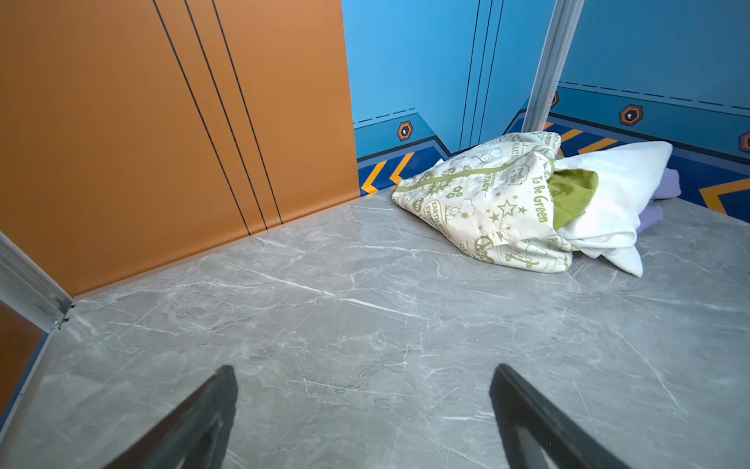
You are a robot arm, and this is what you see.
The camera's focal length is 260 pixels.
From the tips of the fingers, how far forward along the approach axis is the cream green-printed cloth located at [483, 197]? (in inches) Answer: 13.6 in
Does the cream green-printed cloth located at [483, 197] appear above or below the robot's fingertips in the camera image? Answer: above
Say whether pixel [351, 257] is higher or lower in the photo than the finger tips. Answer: higher
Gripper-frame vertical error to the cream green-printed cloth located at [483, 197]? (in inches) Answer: down 2.4 in
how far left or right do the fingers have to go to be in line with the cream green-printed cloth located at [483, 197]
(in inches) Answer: right 7.6 in
